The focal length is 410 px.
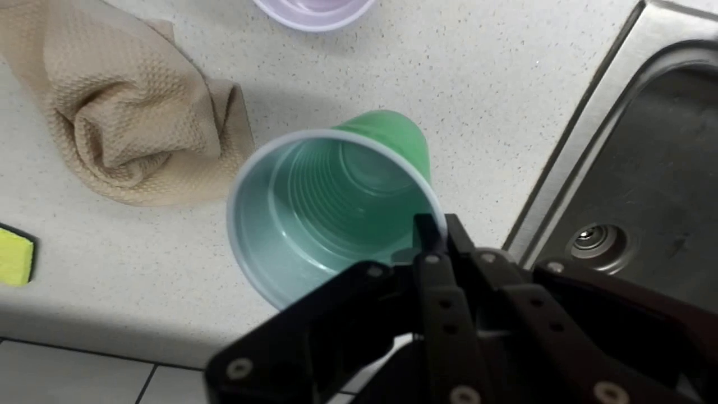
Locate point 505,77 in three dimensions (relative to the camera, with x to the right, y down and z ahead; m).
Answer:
(0.131, -0.114, 0.375)

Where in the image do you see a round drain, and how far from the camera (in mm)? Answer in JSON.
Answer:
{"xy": [594, 239], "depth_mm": 483}

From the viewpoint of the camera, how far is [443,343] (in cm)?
8.4

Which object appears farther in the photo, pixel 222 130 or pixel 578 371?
pixel 222 130

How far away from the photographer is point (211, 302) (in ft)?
1.730

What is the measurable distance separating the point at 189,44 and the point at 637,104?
16.19 inches

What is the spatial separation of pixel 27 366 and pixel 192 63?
1.570 feet

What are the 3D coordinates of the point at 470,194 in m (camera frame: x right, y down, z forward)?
(0.116, -0.008, 0.439)

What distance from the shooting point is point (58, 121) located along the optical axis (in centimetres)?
35.1

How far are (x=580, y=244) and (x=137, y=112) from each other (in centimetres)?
48.5

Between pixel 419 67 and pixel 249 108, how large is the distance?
0.165 metres

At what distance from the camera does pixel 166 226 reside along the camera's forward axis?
46.9cm

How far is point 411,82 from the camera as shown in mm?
379

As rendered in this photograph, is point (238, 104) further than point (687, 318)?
Yes

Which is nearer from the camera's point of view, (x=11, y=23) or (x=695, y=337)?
(x=695, y=337)

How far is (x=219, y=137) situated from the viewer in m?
0.405

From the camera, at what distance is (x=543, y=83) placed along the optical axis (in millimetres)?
378

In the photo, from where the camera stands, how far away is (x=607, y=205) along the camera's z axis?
44.5 cm
